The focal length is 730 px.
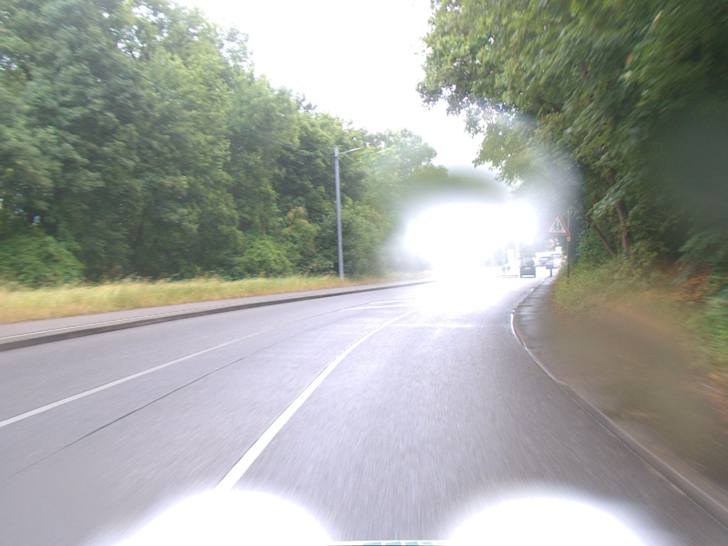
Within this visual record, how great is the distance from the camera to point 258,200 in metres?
55.2

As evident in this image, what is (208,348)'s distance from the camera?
45.0ft

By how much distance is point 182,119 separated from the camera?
35.8 meters

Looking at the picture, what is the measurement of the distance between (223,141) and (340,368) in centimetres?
3139

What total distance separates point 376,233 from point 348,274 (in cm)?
855

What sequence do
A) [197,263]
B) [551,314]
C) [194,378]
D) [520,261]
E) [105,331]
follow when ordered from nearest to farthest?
[194,378], [105,331], [551,314], [197,263], [520,261]

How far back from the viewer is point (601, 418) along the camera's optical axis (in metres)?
7.74

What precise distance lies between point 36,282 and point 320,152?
2756 centimetres

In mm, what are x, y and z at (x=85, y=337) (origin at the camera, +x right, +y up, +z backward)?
(-5769, -1275, -15406)

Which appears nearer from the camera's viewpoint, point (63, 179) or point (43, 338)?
point (43, 338)

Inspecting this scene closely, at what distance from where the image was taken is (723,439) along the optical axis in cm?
619

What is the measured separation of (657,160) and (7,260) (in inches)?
912

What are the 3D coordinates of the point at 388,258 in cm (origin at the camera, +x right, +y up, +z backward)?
(226, 125, -6649)

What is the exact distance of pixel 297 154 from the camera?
165 feet

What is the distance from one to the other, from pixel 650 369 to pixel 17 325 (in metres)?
14.7

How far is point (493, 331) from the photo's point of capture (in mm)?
18107

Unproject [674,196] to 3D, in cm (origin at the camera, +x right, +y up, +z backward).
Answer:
(493, 115, -1154)

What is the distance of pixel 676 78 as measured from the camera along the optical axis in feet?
26.3

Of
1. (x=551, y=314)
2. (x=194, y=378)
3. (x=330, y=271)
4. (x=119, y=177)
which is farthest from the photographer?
(x=330, y=271)

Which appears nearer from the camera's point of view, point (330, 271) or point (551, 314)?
point (551, 314)

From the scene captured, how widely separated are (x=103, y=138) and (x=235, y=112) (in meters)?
12.2

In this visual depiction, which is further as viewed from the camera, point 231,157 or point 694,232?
point 231,157

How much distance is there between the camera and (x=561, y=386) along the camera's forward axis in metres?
9.85
